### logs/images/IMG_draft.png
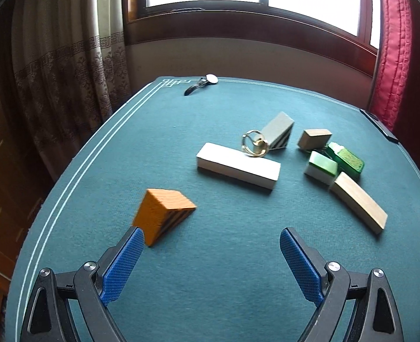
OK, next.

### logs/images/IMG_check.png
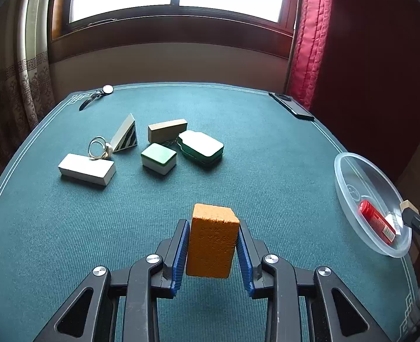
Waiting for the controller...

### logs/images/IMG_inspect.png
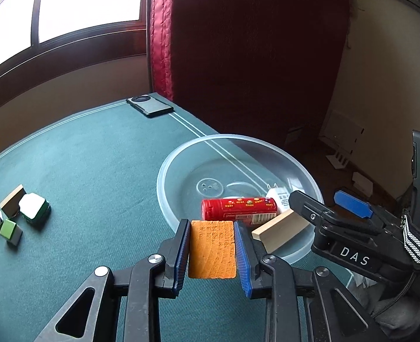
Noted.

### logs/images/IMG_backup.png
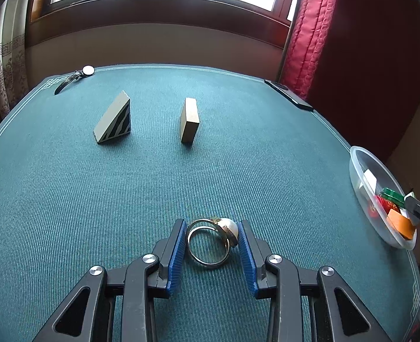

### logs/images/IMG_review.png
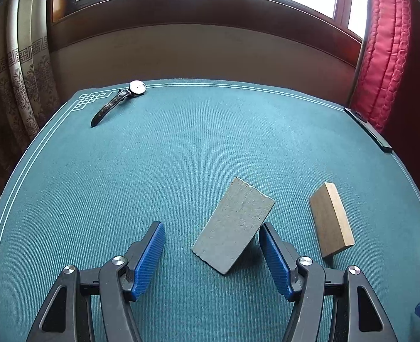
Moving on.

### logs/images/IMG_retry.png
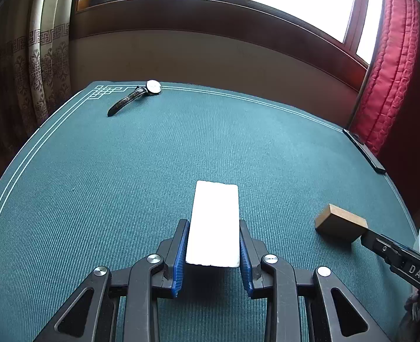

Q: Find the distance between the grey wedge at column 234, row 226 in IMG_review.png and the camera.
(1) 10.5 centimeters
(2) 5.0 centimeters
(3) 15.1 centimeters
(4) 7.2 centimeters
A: 1
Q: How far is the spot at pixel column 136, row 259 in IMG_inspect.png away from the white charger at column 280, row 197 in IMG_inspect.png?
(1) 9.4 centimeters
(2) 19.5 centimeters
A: 2
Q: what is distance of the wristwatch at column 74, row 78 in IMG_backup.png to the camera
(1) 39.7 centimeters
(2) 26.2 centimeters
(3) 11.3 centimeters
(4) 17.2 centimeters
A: 2
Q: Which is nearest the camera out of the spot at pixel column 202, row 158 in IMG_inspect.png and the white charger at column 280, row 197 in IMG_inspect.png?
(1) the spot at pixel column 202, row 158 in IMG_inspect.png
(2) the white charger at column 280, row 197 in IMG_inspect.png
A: 2
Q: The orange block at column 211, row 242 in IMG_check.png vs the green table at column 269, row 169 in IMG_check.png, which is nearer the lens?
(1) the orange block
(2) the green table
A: 1
